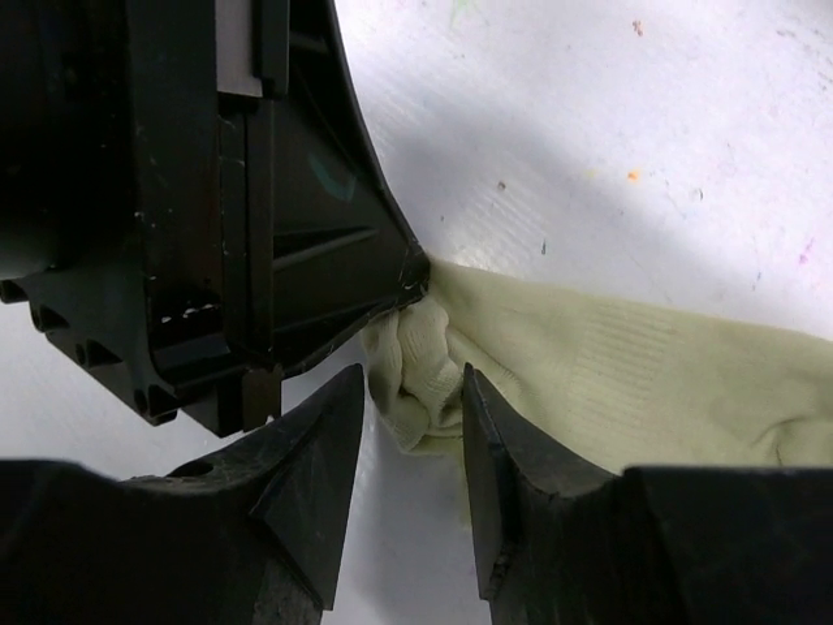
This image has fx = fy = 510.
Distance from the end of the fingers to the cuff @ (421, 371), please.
0.7cm.

